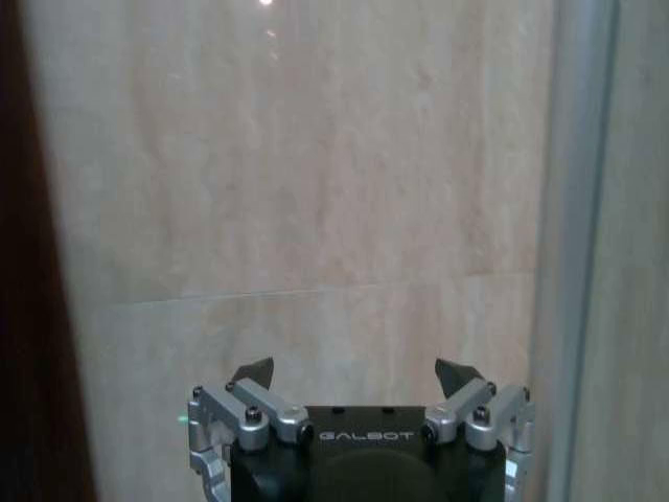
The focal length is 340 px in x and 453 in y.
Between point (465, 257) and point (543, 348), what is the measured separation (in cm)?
12.0

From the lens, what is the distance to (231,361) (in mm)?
363

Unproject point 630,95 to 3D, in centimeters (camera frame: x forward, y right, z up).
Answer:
(37.1, 32.7, 13.5)

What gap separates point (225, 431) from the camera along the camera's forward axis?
146mm

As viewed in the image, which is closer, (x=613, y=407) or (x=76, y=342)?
(x=76, y=342)

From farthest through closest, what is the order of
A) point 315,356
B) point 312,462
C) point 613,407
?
point 613,407
point 315,356
point 312,462

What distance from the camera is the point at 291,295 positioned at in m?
0.36

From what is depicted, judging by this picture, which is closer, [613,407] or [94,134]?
[94,134]

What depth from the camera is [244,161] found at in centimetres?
33.3

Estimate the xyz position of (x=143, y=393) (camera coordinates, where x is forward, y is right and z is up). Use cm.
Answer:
(35.5, -20.6, -10.9)

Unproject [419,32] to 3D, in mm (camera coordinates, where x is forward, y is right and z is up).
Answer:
(338, 83, 170)

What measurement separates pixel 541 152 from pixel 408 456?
14.19 inches

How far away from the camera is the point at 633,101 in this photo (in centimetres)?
37.3

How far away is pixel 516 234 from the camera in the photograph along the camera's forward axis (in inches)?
15.26

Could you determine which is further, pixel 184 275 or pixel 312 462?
pixel 184 275

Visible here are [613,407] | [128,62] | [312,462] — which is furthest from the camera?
[613,407]

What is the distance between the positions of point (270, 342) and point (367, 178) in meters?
0.17

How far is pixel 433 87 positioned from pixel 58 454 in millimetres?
468

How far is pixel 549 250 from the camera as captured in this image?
1.226 ft

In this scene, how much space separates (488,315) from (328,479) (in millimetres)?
344

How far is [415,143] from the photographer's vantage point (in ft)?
1.17

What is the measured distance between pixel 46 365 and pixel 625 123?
0.63 m

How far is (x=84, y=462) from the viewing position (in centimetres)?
34.5
